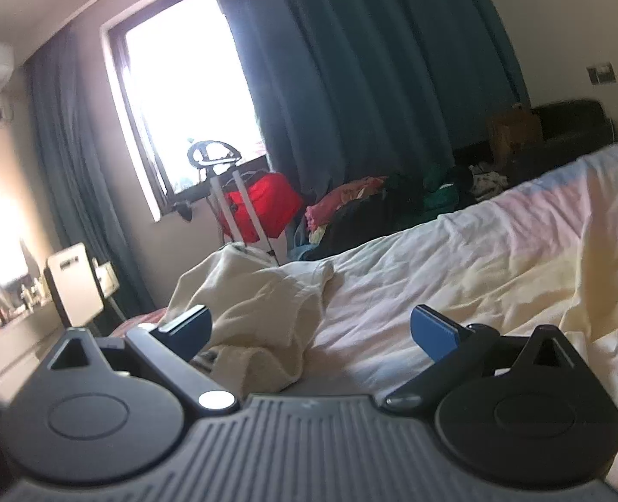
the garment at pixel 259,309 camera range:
350 millimetres
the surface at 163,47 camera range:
1569 millimetres
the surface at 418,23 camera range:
1361 millimetres
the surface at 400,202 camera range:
1148 millimetres
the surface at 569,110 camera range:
1074 millimetres
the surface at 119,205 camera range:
1742 millimetres
